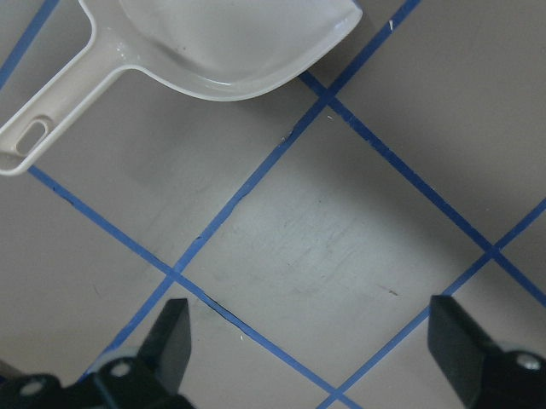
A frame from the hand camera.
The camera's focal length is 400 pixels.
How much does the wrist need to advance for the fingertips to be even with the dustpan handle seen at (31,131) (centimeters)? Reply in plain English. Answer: About 18.0 centimeters along the axis.
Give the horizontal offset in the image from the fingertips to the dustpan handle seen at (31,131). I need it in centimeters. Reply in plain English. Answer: 22.1 centimeters to the left or so.
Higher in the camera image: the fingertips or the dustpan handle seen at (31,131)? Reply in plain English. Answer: In the camera image, the dustpan handle seen at (31,131) appears higher than the fingertips.
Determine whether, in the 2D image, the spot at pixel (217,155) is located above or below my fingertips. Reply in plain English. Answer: The spot at pixel (217,155) appears above the fingertips in the 2D image.
